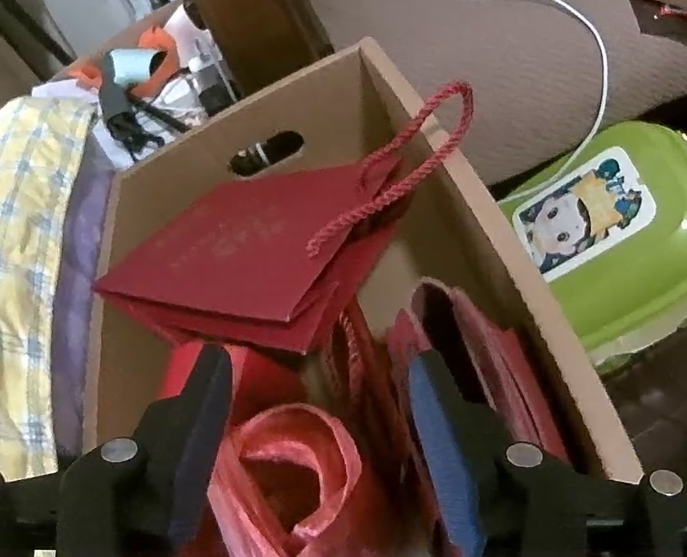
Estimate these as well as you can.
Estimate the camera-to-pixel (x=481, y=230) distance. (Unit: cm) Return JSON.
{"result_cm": 21.8}

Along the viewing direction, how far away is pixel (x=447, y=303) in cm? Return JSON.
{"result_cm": 17.9}

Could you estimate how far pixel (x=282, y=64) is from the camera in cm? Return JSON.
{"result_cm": 40.8}

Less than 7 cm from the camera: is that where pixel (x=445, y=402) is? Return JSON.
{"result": false}

